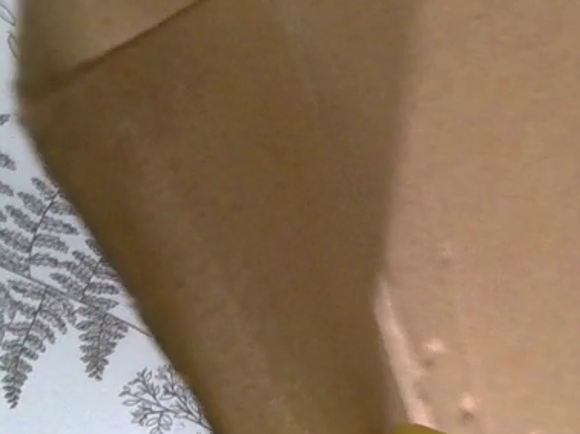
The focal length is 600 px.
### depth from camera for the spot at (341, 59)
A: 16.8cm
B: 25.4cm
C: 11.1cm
A

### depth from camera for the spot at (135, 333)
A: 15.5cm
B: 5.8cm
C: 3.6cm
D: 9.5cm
A

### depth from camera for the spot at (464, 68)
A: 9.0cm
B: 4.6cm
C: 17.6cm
C

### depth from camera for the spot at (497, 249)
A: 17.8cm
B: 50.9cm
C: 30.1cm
A

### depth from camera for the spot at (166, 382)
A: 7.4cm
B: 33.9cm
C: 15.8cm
C

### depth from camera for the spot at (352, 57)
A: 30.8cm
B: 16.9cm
B

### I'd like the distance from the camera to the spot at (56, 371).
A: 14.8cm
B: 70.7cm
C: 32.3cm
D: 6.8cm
A

